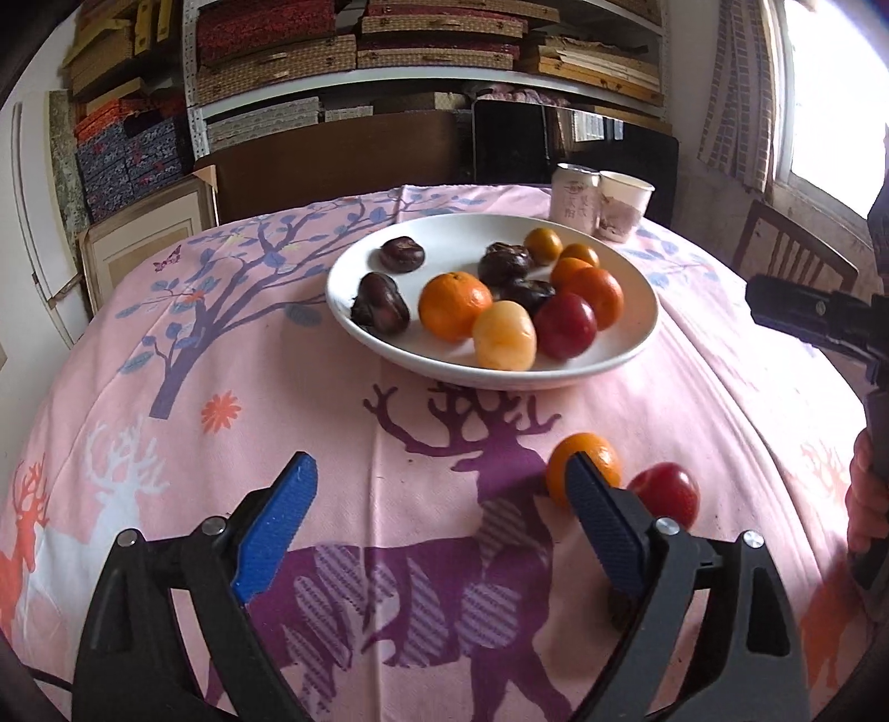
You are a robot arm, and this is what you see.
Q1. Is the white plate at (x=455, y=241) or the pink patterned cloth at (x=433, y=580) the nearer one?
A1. the pink patterned cloth

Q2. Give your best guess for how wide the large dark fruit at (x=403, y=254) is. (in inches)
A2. 1.6 in

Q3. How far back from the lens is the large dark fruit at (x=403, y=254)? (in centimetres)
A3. 28.6 cm

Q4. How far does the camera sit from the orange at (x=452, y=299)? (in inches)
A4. 7.8 in

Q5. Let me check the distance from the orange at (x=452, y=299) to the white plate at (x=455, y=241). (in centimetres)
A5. 16.3 cm

